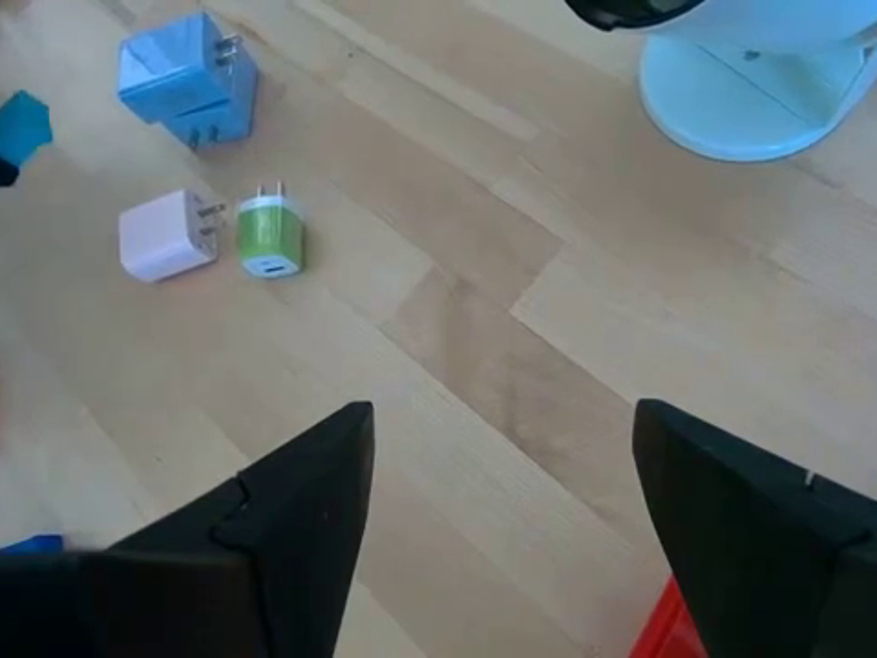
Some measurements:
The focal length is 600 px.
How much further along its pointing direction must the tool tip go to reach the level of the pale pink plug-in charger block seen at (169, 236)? 224 mm in the pointing direction.
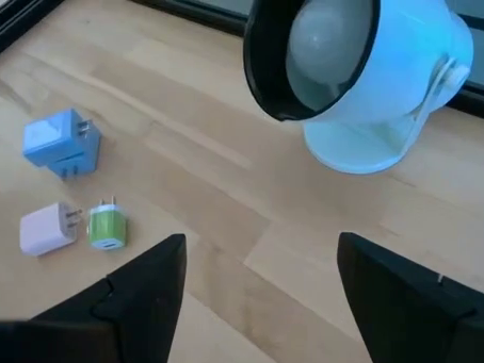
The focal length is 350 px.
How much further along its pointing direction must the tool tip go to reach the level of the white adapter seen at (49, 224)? 206 mm in the pointing direction.
